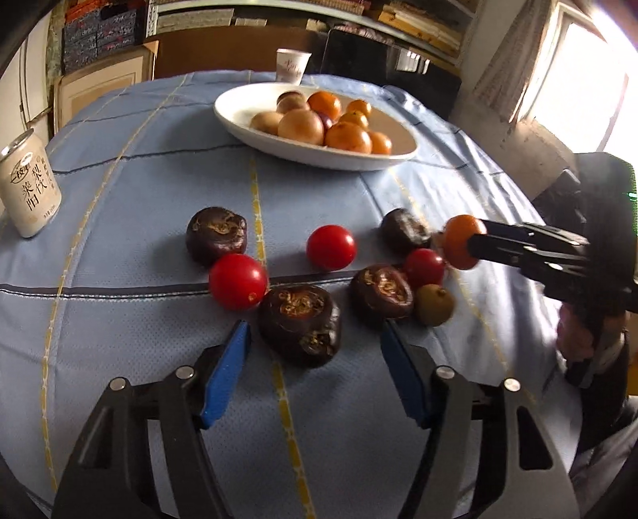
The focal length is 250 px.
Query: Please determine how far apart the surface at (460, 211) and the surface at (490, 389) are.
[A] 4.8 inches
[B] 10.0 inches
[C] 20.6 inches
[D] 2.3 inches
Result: B
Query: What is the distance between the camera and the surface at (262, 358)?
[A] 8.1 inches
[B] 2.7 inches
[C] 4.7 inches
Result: C
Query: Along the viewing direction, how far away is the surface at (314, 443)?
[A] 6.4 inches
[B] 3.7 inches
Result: B
